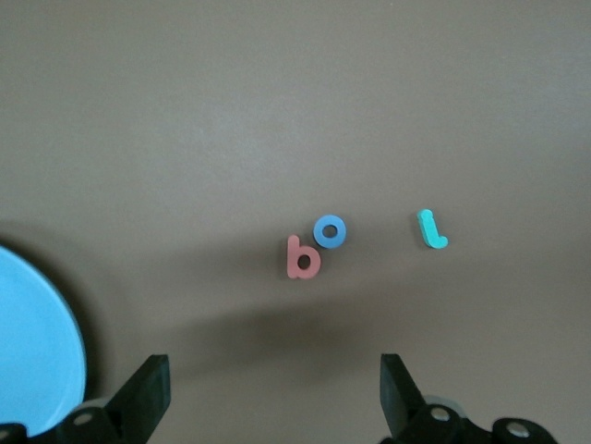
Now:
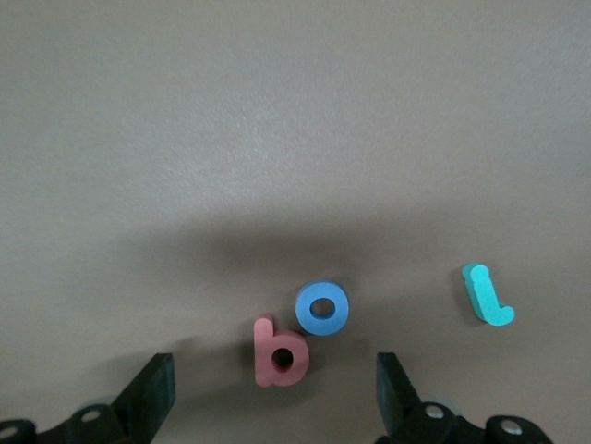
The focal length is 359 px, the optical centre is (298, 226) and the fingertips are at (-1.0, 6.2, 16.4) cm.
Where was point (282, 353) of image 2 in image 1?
[304, 257]
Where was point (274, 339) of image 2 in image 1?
[300, 249]
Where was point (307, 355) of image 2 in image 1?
[319, 260]
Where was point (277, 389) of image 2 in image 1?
[300, 280]
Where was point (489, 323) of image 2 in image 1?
[432, 246]
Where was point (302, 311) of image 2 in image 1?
[317, 232]
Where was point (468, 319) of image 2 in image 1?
[420, 244]
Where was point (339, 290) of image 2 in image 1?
[340, 220]
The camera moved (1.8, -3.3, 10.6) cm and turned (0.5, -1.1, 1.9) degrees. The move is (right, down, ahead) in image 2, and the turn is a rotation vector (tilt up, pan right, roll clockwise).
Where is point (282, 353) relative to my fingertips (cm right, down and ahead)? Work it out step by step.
Same point in image 1: (304, 257)
Lens distortion: small
Corrected for the turn = (304, 257) rotated by (-0.5, 1.1, -1.9) degrees = (312, 260)
Parallax in y = 260 - 353 = -93 px
Pixels from centre = 260 - 226 = 34 px
Depth = (focal length · move down - pixels from centre · move ahead) / parallax = (359 · (-3.3) - 34 · 10.6) / (-93) = (-1184.7 - 360.4) / (-93) = -1545.1 / (-93) = 16.6 cm
Right of the camera = (x - centre x) · depth / focal length = (282 - 298) · 16.6 / 359 = -0.7 cm
Down from the camera = (y - centre y) · depth / focal length = (353 - 226) · 16.6 / 359 = 5.9 cm
From the fingertips = (right, down, depth) - fingertips = (-0.7, 5.9, 16.6) - (-1.0, 6.2, 16.4) = (0.3, -0.3, 0.2) cm
If I closed now, would that point be between the fingertips? yes
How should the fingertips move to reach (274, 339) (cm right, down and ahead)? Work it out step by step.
Same point in image 1: (300, 249)
Lens distortion: small
Corrected for the turn = (300, 249) rotated by (-0.5, 1.1, -1.9) degrees = (308, 252)
Parallax in y = 252 - 339 = -87 px
Pixels from centre = 252 - 226 = 26 px
Depth = (focal length · move down - pixels from centre · move ahead) / parallax = (359 · (-3.3) - 26 · 10.6) / (-87) = (-1184.7 - 275.6) / (-87) = -1460.3 / (-87) = 16.8 cm
Right of the camera = (x - centre x) · depth / focal length = (274 - 298) · 16.8 / 359 = -1.1 cm
Down from the camera = (y - centre y) · depth / focal length = (339 - 226) · 16.8 / 359 = 5.3 cm
From the fingertips = (right, down, depth) - fingertips = (-1.1, 5.3, 16.8) - (-1.0, 6.2, 16.4) = (-0.1, -0.9, 0.4) cm
If I closed now, would that point be between the fingertips? yes
